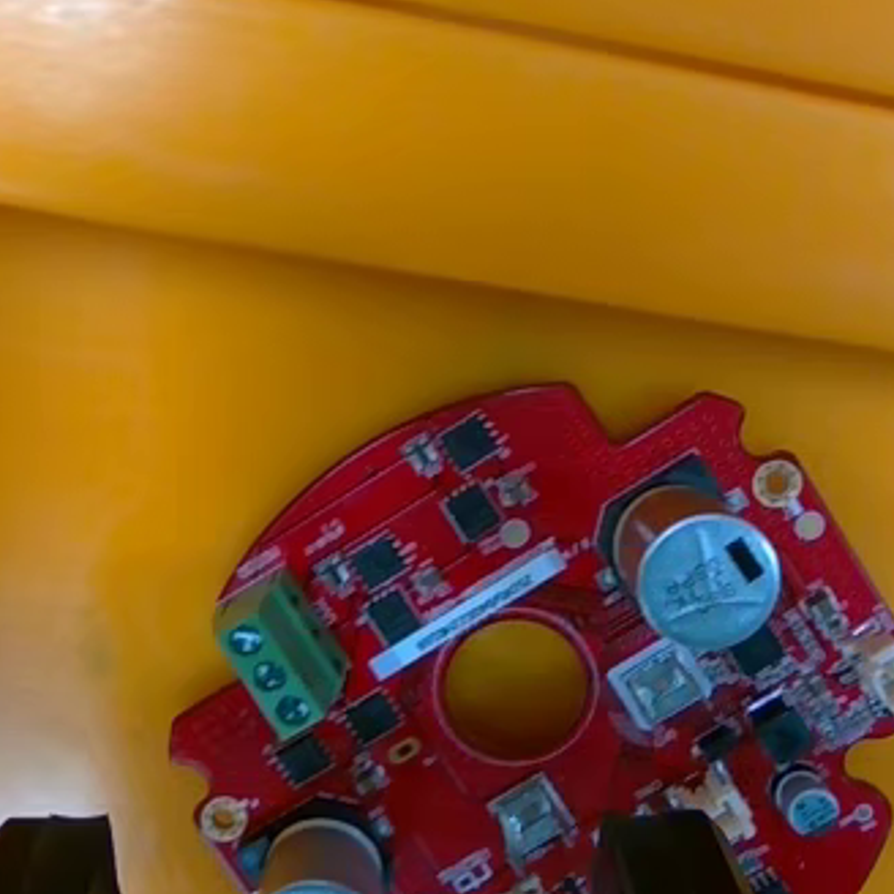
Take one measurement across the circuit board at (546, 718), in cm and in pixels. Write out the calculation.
True size ~ 9.3 cm
Edge pixels: (232, 876), (857, 564)
Apparent size = sqrt((857 - 232)**2 + (876 - 564)**2) = 699 px
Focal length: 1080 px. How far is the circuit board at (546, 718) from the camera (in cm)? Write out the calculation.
Depth = focal length * true size / apparent size = 1080 * 9.3 / 699 = 14.4 cm
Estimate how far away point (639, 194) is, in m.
0.067
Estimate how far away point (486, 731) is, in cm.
14.6
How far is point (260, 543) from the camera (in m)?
0.138
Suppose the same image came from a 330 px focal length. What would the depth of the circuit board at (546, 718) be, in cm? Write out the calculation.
Depth = focal length * true size / apparent size = 330 * 9.3 / 699 = 4.4 cm
